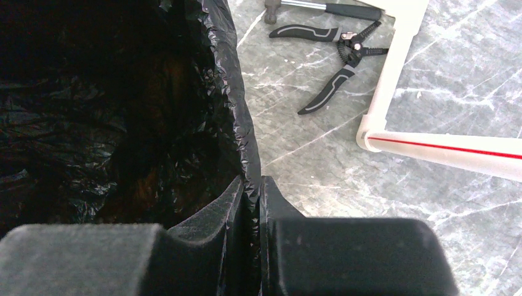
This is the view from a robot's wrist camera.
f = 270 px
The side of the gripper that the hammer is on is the right.
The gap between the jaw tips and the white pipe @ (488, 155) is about 14.7 cm.
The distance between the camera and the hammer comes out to 38.2 cm.
